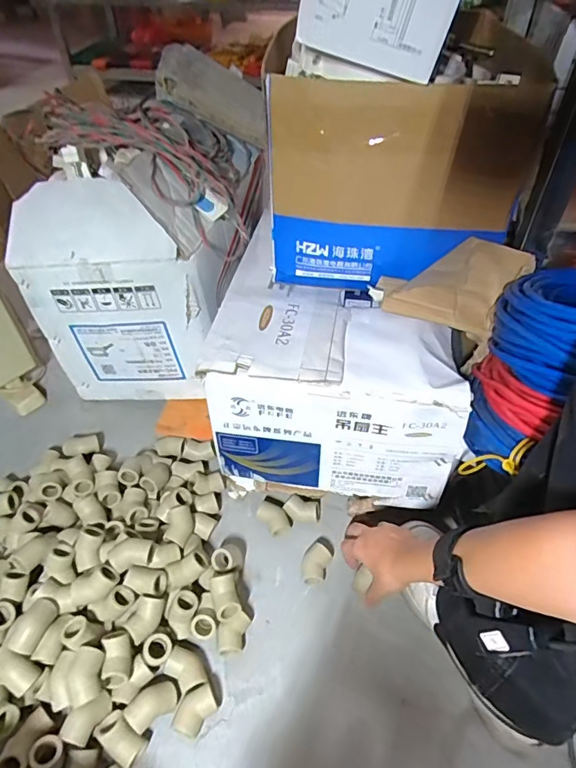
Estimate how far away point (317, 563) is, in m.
0.582
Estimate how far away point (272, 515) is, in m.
0.623
